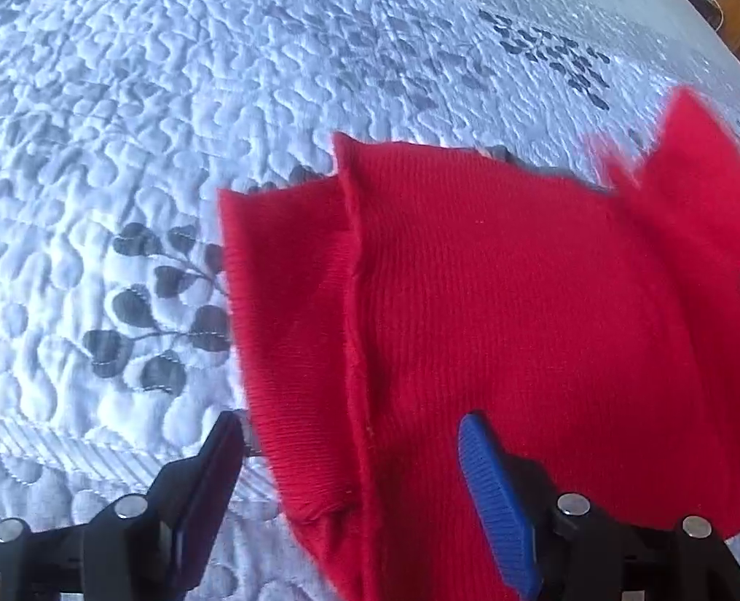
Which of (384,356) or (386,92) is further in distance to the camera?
(386,92)

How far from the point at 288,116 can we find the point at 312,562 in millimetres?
257

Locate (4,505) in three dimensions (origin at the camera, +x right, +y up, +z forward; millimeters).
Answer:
(-152, -86, 125)

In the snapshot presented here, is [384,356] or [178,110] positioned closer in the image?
[384,356]

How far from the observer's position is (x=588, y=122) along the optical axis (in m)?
0.384

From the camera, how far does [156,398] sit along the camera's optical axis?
17.1 cm

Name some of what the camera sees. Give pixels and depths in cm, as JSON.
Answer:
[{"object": "red ribbed knit garment", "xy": [497, 316], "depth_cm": 23.3}]

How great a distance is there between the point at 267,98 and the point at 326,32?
11.4cm

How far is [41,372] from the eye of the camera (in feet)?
0.514

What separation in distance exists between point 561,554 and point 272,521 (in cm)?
13.1

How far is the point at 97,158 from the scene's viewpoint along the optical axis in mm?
218

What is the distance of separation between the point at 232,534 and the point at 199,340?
0.086 metres

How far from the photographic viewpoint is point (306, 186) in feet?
0.796

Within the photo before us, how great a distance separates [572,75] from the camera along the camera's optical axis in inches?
16.53

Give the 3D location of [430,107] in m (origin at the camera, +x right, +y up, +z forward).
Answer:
(0.047, 0.148, 0.319)

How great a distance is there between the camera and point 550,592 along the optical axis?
0.062 m

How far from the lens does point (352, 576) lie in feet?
0.487
